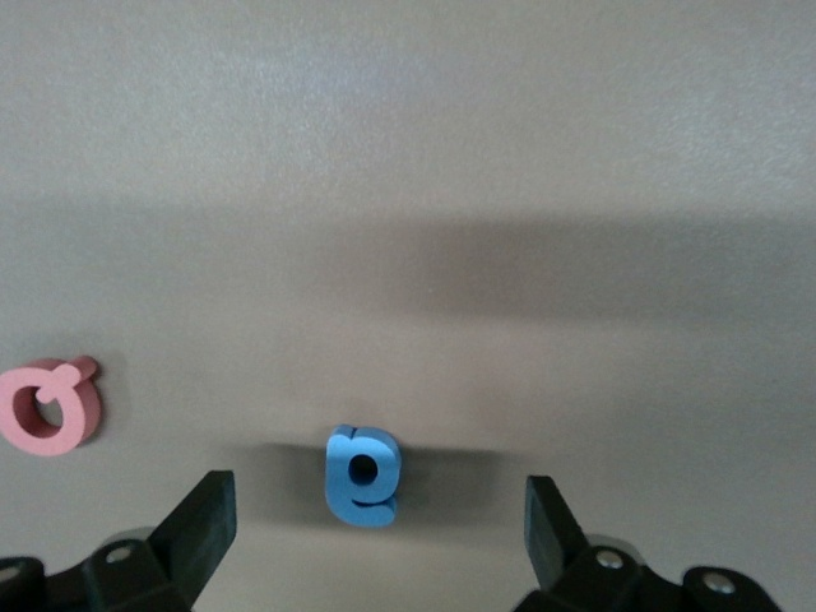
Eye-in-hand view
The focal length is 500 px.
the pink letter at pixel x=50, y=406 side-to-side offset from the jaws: 4.5 inches left
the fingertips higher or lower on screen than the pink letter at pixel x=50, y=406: lower
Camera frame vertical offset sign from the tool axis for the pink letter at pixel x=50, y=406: up
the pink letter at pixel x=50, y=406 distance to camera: 6.6 inches
